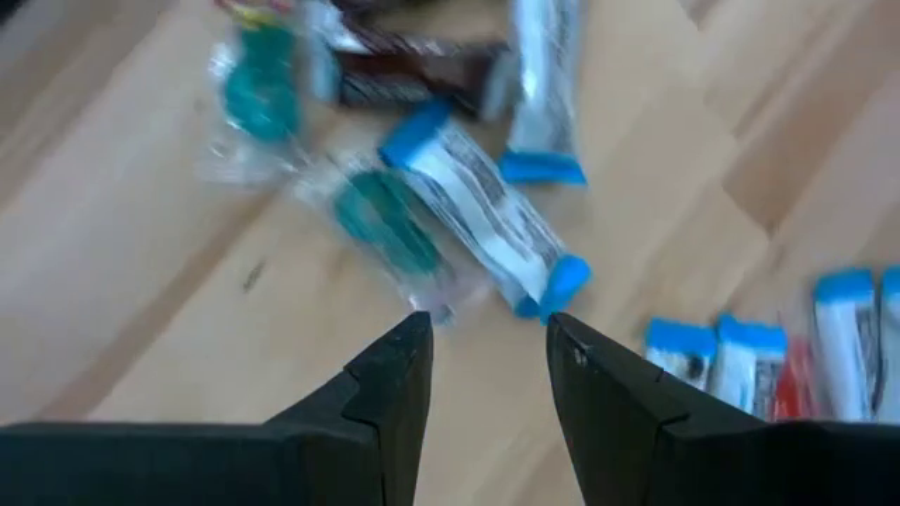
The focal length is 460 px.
Operator: Along the gripper's pointing direction, would the blue-and-white bar at [484, 218] lie beyond a 2 in advance? (yes/no)
Robot: Yes
Operator: Wrist camera view: which way, up or down, to aim the gripper at the blue-and-white bar at [484, 218]?
Robot: Camera frame says up.
